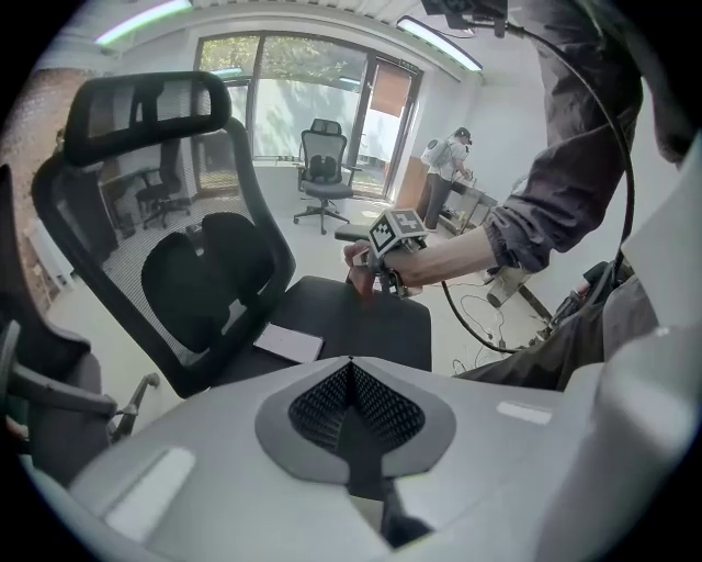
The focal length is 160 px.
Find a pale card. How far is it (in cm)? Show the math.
Pixel: (289, 343)
Opposite edges: (284, 358), (292, 330)
Span in pixels = √((292 − 284)² + (358 − 330)²) = 29 px
True span ≈ 7.0 cm
Depth = focal length × true span / span in pixels = 160 × 7.0 / 29 = 38.6 cm
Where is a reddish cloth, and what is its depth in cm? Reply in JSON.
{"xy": [359, 284], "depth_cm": 41.4}
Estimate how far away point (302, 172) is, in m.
1.543
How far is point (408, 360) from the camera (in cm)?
36.7
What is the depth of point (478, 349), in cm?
94.4
